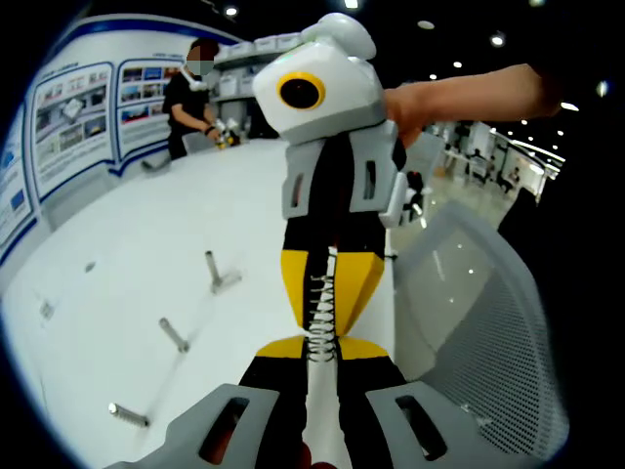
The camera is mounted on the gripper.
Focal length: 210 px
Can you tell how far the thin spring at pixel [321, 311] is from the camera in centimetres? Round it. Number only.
11
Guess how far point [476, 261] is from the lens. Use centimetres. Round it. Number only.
22
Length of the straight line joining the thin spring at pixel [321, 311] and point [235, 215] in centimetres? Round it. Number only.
41
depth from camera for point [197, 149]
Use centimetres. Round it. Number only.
121
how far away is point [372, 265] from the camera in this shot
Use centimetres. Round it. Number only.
10
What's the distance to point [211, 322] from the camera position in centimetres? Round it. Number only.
23
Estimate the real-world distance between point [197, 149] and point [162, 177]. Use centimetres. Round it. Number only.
61
